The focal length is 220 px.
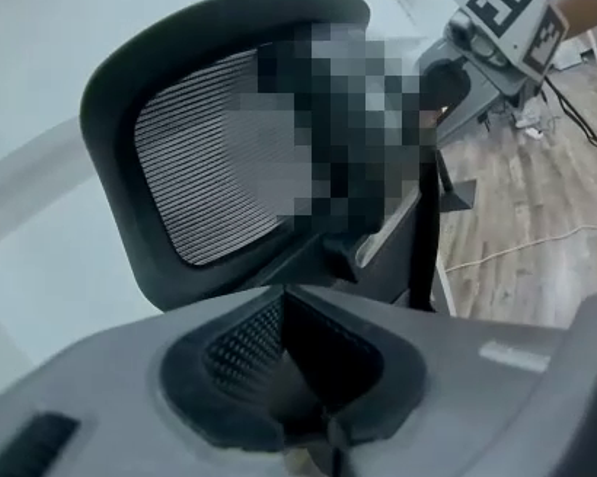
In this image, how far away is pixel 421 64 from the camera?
0.183m

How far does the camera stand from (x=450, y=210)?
1.539 metres

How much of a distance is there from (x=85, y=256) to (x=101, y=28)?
2.625 ft

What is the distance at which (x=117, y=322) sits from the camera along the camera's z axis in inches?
25.07

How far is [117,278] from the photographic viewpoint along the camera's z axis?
2.050ft

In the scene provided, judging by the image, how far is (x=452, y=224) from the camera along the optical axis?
1479 millimetres

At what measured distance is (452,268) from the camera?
1.222 meters

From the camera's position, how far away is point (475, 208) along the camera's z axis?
1437 millimetres

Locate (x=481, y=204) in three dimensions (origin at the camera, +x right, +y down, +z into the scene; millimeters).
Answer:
(1386, -182, 1424)

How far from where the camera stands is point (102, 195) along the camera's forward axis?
569mm

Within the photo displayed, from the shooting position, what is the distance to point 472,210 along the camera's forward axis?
1.444 metres

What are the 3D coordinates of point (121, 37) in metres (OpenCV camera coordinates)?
(-0.602, -0.648, 0.395)

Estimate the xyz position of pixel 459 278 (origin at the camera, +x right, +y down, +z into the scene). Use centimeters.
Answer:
(90.2, 26.4, 114.3)
